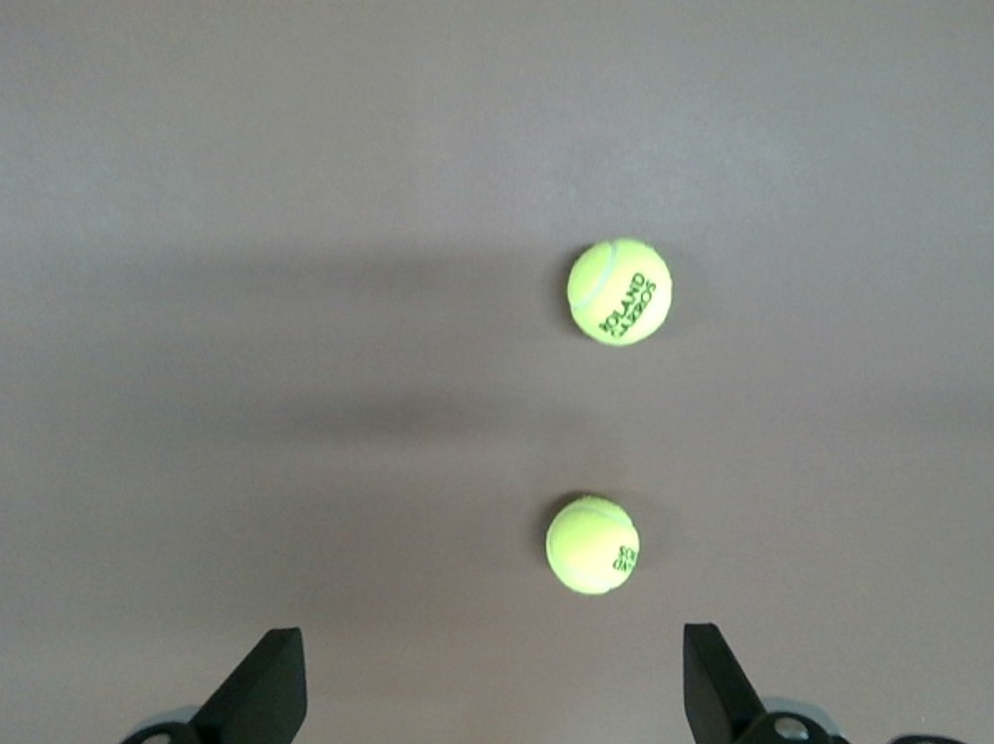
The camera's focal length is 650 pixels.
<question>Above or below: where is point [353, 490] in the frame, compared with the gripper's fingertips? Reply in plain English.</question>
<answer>In the frame, point [353, 490] is above the gripper's fingertips.</answer>
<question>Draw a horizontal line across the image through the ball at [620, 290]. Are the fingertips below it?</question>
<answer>Yes.</answer>
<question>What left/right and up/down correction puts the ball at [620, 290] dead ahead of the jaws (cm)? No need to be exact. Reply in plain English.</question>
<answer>Needs 6 cm right and 10 cm up to point at the ball at [620, 290].</answer>
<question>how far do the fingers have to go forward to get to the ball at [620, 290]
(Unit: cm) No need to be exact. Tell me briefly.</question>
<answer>About 25 cm, forward only.</answer>
